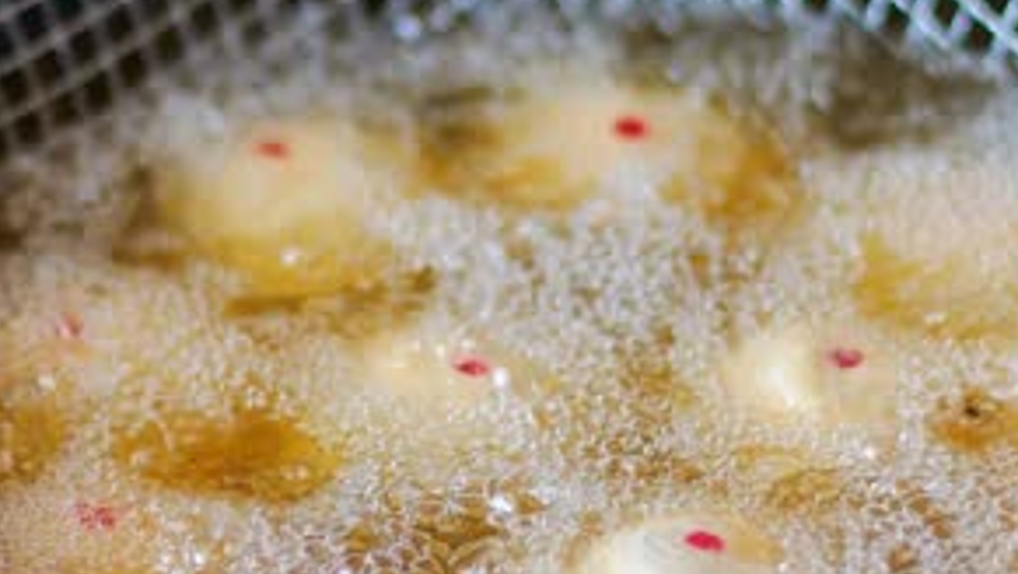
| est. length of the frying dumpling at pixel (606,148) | 0.060 meters |
